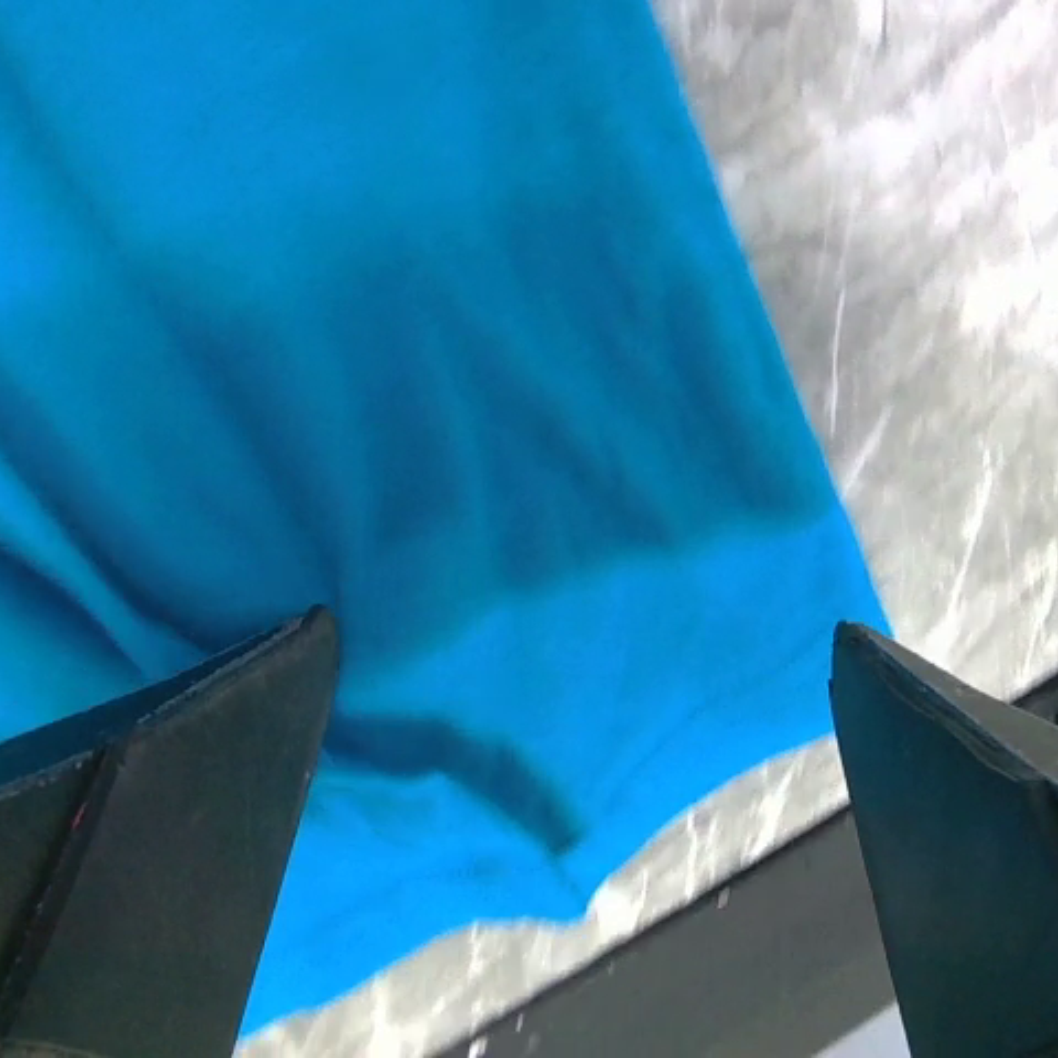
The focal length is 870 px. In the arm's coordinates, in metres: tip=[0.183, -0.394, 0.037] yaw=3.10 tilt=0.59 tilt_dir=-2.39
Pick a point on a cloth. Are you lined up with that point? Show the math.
Cloth: pixel (355, 307)
Where the gripper would land: (537, 579)
Offset right in the picture ≈ -0.027 m
Offset up in the picture ≈ 0.055 m
Picture right, in the arm's axes = (cos(yaw), sin(yaw)) = (cos(3.10), sin(3.10)) = (-0.999, 0.042)
Picture up, in the arm's axes = (-sin(yaw), cos(yaw)) = (-0.042, -0.999)
Move = offset right · picture right + offset up · picture up = -0.027 · (-0.999, 0.042) + 0.055 · (-0.042, -0.999) = (0.025, -0.056) m
New position = tip + move = (0.183, -0.394) + (0.025, -0.056) = (0.208, -0.450) m
Distance to move = √(0.025² + (-0.056)²) = 0.061 m
Lined up (within 0.02 m)? 0.061 ≥ 0.02, so no
